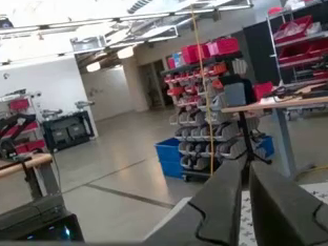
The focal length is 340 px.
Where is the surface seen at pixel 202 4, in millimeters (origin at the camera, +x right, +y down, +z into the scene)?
(628, -1914, 5456)

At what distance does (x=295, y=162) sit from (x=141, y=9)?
3395mm

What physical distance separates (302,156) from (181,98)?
1.46m

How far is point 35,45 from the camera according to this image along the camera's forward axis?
5211 millimetres

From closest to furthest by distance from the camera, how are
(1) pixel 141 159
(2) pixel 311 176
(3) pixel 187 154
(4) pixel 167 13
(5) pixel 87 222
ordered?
(2) pixel 311 176 < (5) pixel 87 222 < (3) pixel 187 154 < (1) pixel 141 159 < (4) pixel 167 13

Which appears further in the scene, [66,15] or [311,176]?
[66,15]

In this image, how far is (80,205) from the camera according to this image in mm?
3920

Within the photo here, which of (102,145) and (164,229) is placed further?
(102,145)

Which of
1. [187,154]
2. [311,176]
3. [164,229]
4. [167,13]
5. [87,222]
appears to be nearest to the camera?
[164,229]

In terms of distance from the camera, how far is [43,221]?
214.1 cm

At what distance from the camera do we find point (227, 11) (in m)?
5.68

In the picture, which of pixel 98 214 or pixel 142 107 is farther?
pixel 142 107

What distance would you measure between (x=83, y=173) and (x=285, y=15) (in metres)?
3.98

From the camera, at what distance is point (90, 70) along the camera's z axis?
18.144ft

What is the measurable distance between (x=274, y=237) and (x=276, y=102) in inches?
102.71

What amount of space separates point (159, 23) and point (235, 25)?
1306 millimetres

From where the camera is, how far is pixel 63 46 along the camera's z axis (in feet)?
17.48

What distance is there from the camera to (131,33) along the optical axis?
18.171 ft

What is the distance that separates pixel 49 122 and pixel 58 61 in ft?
3.02

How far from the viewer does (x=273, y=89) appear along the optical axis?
2.89 m

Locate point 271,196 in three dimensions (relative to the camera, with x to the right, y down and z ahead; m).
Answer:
(0.025, 0.017, 0.077)

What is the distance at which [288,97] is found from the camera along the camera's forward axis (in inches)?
99.72

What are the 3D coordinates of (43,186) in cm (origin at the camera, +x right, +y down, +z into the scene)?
(-89.3, 48.0, 272.9)
